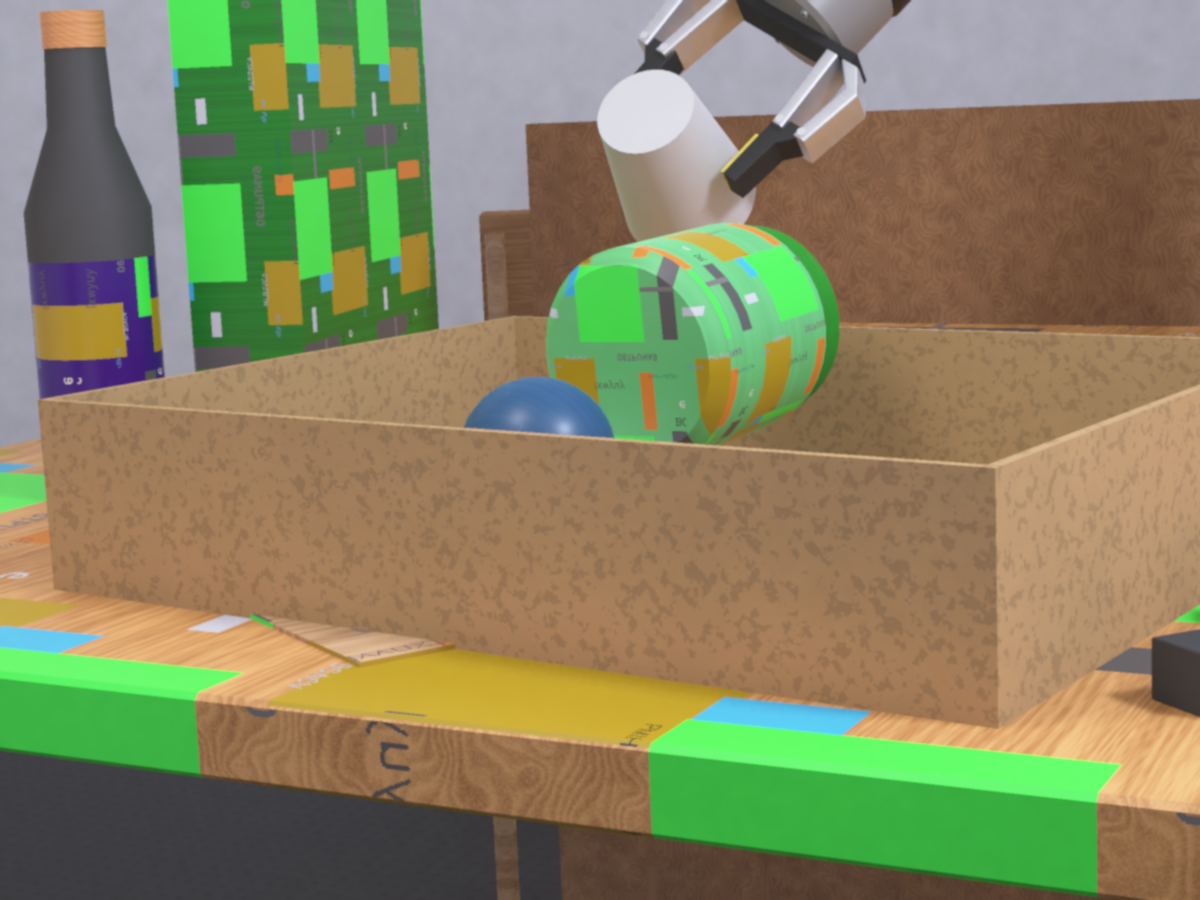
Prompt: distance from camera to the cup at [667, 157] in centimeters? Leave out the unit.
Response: 105.3

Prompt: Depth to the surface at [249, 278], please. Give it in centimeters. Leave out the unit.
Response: 103.2

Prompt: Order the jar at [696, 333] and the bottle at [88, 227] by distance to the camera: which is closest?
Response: jar

